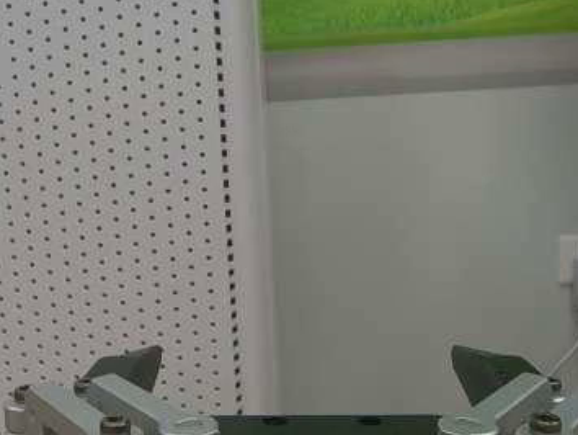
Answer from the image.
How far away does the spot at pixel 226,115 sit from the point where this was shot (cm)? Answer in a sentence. The depth of the spot at pixel 226,115 is 58.7 centimetres.
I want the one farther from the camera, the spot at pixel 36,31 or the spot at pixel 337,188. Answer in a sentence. Measured from the camera, the farther of the spot at pixel 36,31 and the spot at pixel 337,188 is the spot at pixel 337,188.
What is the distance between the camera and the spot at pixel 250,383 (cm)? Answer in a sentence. Seen from the camera, the spot at pixel 250,383 lies at a depth of 62.3 centimetres.
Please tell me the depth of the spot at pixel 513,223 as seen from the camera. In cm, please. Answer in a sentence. Relative to the camera, the spot at pixel 513,223 sits at a depth of 110.4 centimetres.
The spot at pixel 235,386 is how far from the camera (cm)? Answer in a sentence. The range from the camera to the spot at pixel 235,386 is 61.6 centimetres.
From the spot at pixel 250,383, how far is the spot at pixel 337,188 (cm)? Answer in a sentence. Between the spot at pixel 250,383 and the spot at pixel 337,188, the distance is 54.1 centimetres.
